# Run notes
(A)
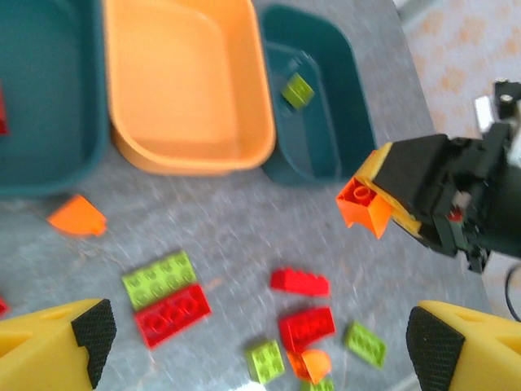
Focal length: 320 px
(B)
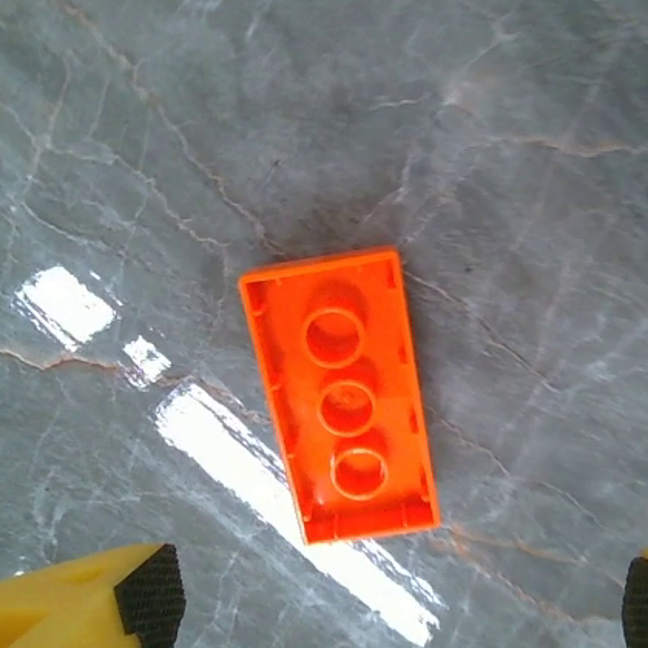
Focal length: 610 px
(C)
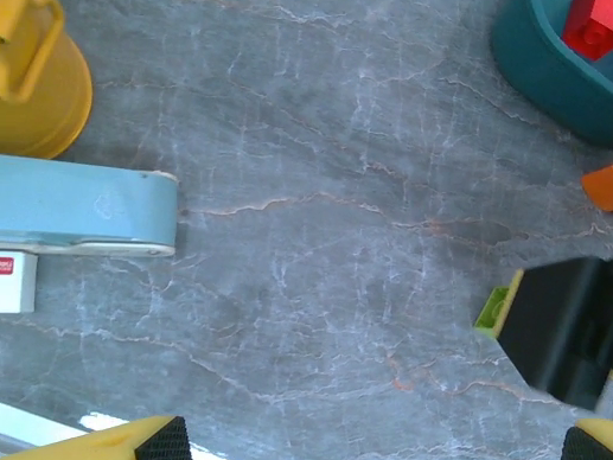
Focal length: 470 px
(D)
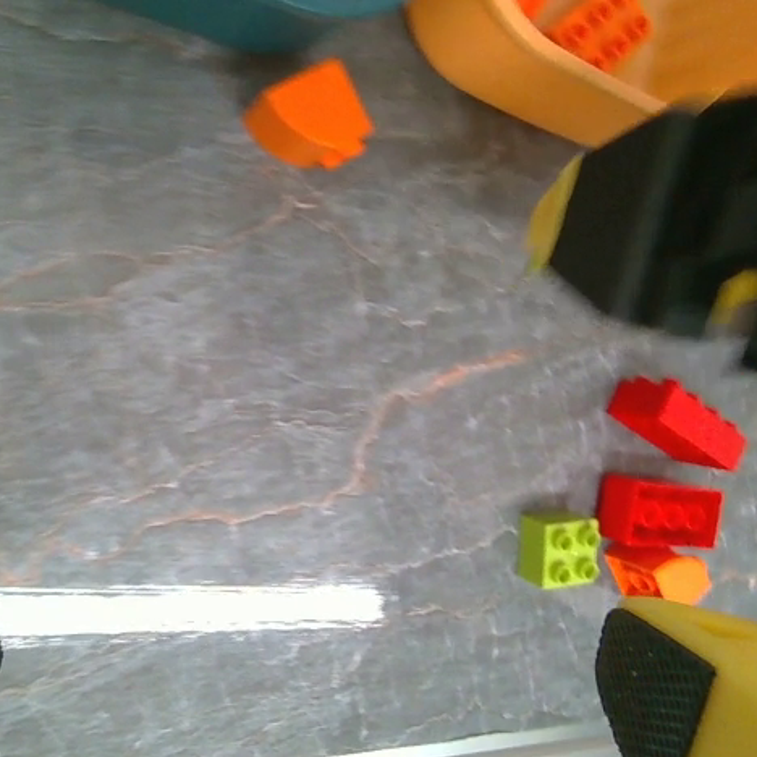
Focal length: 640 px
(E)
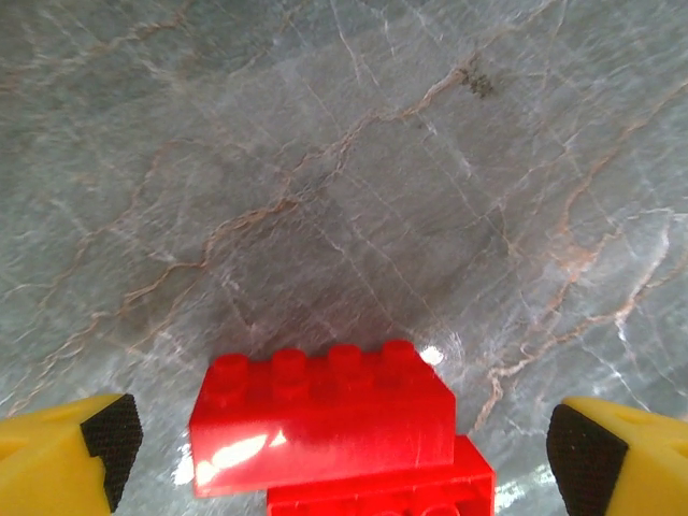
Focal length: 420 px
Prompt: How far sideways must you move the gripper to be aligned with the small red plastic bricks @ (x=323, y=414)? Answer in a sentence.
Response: That's 0.5 centimeters left.

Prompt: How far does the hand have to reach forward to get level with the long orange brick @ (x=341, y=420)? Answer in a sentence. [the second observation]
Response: I'd say 4.4 centimeters.

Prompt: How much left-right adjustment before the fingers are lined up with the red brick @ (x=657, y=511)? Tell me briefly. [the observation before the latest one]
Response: Looks like 18.1 centimeters right.

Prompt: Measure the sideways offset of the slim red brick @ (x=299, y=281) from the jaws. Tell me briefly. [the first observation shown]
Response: 4.4 centimeters right, roughly.

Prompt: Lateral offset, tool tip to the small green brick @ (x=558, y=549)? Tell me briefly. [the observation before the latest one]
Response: Just about 12.3 centimeters right.

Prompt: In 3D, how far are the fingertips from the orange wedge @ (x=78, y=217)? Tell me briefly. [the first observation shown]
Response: Around 22.6 centimeters, I'd say.

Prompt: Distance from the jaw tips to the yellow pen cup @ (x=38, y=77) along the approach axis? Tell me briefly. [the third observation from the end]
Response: Around 13.3 centimeters forward.

